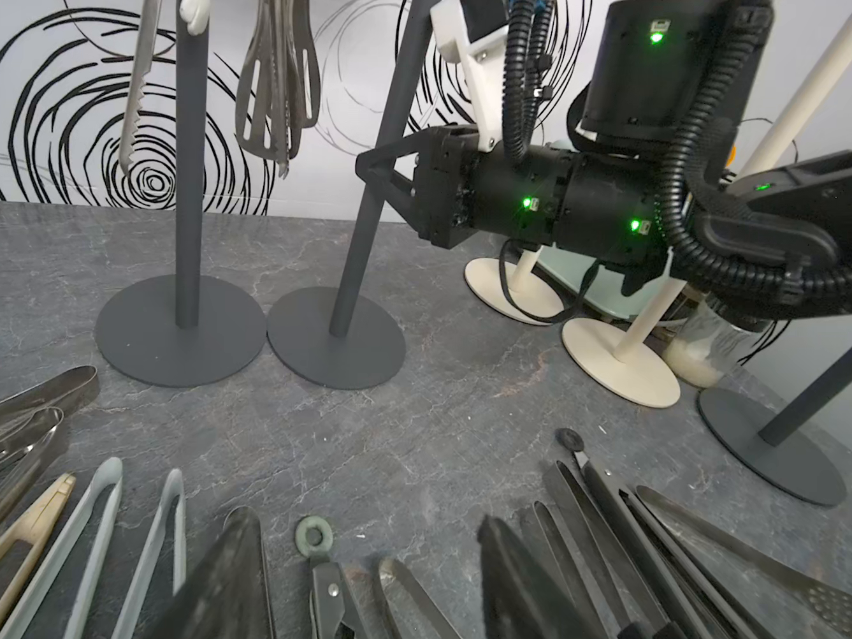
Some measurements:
Operator: Which way is the dark grey rack near (355,274) from the fingertips, left or right, and how far (cm)?
Robot: 0.7 cm left.
Operator: Determine the axial distance between the fingertips and the dark grey rack near (355,274). Measure in cm.
Robot: About 29.0 cm.
